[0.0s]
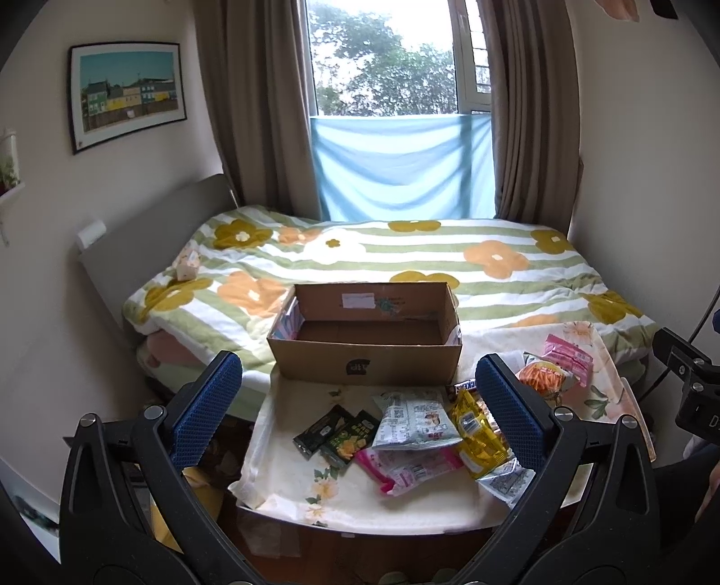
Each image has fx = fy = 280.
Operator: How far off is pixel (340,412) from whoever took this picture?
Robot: approx. 41.7 centimeters
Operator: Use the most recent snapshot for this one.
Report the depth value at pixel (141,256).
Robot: approx. 91.5 centimeters
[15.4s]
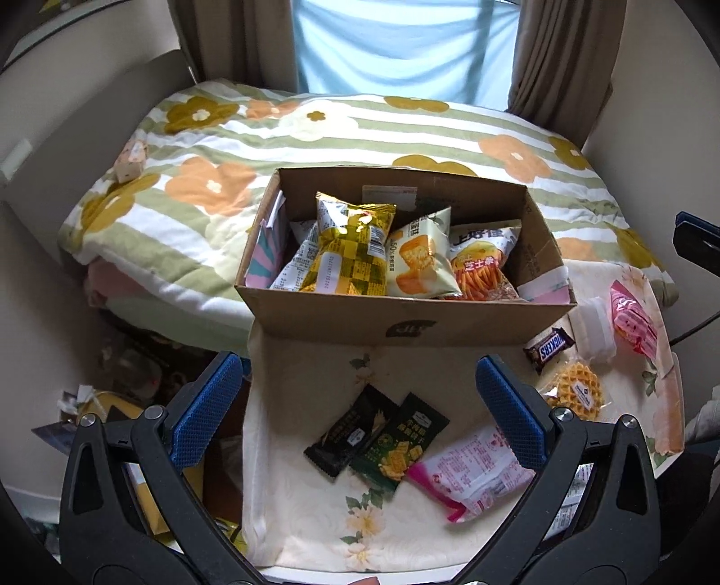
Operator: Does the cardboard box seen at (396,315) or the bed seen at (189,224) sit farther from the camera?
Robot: the bed
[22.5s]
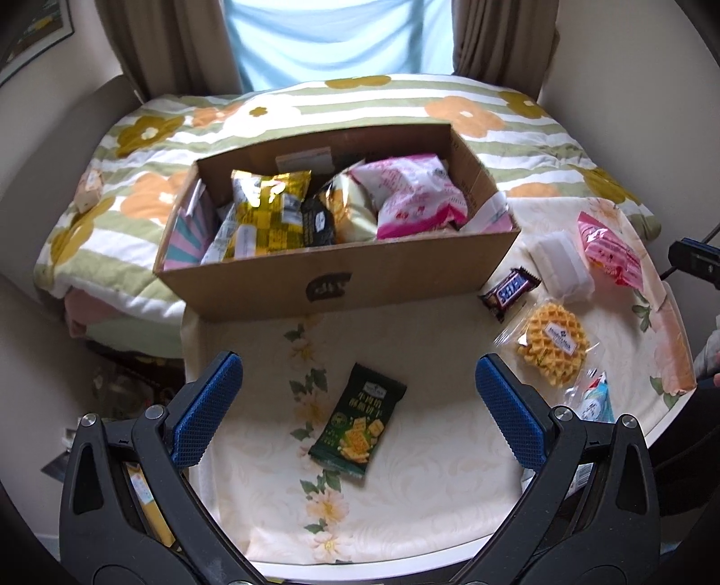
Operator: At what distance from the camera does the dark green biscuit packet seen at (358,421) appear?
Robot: approx. 22.1 centimeters
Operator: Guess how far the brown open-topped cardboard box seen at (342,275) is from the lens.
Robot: approx. 22.1 centimeters
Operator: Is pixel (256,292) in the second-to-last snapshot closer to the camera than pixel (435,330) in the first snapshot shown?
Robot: yes
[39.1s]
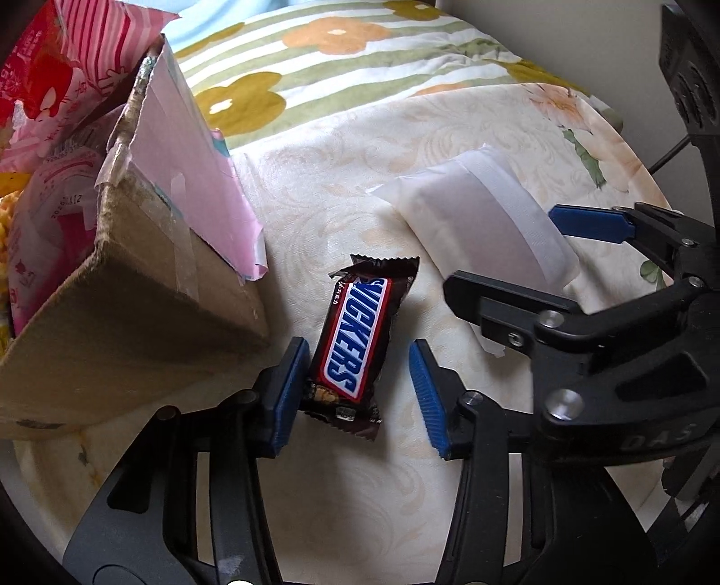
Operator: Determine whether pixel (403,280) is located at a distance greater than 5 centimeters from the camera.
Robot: yes
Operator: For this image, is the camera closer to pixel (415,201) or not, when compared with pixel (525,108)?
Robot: yes
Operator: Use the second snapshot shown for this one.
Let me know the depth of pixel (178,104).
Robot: approx. 78.4 centimeters
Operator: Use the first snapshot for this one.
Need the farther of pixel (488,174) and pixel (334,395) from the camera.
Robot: pixel (488,174)
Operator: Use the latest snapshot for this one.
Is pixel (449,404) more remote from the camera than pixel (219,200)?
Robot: no
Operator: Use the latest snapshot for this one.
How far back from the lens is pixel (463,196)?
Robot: approx. 11.6 centimeters
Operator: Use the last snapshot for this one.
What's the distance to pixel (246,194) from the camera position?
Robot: approx. 15.2 centimeters
